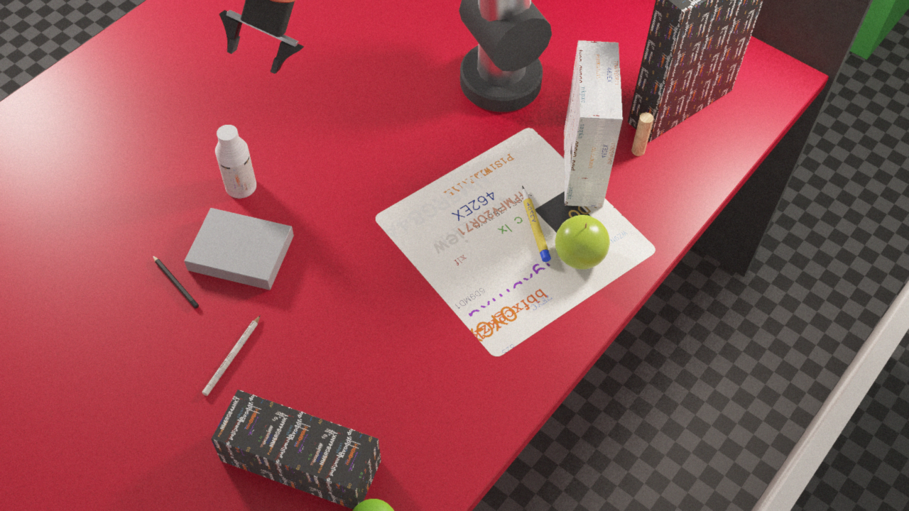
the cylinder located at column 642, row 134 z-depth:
5.3 feet
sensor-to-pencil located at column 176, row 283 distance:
4.9 feet
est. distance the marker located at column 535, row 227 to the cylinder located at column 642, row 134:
0.8 feet
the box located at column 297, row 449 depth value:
4.2 feet
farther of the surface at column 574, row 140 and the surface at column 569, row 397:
the surface at column 569, row 397
